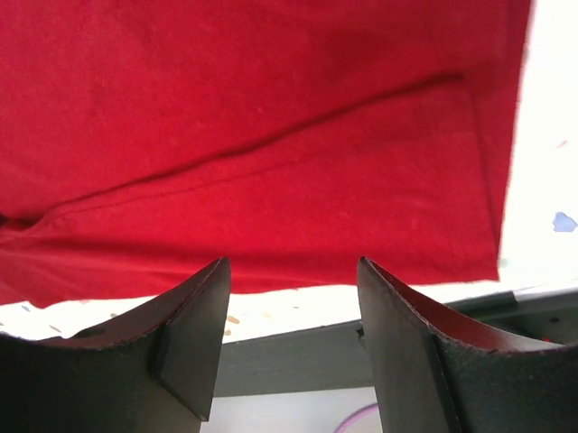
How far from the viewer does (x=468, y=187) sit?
202mm

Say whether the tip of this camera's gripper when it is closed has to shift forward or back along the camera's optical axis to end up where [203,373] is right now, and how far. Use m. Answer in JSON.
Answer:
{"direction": "back", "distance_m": 0.045}

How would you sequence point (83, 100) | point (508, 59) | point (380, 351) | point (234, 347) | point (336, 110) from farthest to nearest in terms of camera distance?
1. point (234, 347)
2. point (83, 100)
3. point (336, 110)
4. point (508, 59)
5. point (380, 351)

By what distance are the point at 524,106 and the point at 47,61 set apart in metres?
0.255

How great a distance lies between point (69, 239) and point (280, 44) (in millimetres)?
251

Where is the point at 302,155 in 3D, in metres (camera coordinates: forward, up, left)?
(0.209, 0.039, -0.003)

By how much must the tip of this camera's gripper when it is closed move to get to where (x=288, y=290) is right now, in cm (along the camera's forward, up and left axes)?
(15.9, -4.2, 0.5)

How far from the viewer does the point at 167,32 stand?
17.6cm

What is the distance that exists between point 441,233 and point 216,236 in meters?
0.160

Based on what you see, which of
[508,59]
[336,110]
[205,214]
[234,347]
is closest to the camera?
[508,59]

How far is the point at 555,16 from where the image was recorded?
144 mm

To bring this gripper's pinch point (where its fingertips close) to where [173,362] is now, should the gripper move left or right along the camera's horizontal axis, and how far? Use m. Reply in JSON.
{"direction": "left", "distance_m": 0.026}

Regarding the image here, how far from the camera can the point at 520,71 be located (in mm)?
160

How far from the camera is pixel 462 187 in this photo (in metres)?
0.203

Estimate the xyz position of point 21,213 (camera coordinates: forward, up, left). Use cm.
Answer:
(29.8, 0.8, 23.4)

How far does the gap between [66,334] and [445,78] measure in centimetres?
52.6

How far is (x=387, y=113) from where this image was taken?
0.596ft

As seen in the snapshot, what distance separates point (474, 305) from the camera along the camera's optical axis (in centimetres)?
27.4

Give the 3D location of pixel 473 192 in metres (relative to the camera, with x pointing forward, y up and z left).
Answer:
(0.204, 0.017, -0.102)

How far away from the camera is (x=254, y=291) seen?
0.304m

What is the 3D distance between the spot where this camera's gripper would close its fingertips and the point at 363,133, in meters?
0.087

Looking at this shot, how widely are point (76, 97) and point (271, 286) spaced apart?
0.189 metres

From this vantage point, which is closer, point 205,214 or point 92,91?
point 92,91

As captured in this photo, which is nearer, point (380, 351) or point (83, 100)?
point (380, 351)

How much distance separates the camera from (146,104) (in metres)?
0.206

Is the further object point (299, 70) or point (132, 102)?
point (132, 102)
